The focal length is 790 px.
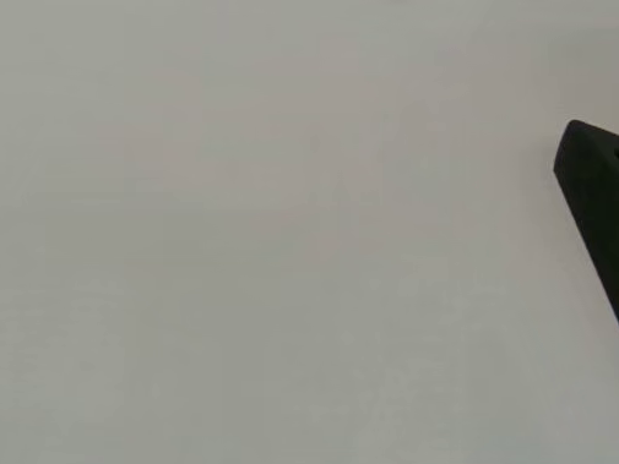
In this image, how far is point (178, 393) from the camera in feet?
1.110

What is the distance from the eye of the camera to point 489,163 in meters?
0.467

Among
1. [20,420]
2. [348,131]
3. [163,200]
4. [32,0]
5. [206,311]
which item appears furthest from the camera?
[32,0]

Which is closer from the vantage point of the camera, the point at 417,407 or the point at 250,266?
the point at 417,407

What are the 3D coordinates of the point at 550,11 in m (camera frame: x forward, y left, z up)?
(0.599, -0.176, 0.164)

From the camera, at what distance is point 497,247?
16.47 inches

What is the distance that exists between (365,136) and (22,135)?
20.4 cm

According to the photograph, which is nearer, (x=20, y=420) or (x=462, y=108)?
(x=20, y=420)

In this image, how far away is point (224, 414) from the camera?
1.093 ft

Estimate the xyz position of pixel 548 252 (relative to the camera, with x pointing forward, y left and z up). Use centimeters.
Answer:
(42.0, -12.0, -1.0)

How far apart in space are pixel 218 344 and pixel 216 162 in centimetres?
12.7

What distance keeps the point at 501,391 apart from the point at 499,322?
38mm

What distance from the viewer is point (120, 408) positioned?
0.329 m

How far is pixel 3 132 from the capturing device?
45.0 cm

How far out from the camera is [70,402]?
328mm

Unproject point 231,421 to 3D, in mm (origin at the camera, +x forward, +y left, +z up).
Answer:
(332, 34, -78)

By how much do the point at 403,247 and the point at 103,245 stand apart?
0.153m

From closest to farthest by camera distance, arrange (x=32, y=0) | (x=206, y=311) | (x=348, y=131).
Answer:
(x=206, y=311)
(x=348, y=131)
(x=32, y=0)

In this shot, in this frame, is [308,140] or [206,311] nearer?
[206,311]

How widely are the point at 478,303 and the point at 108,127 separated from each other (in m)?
0.231

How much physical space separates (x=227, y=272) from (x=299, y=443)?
9.7 cm

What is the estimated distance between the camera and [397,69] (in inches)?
20.86

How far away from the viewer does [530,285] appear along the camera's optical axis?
1.320 ft
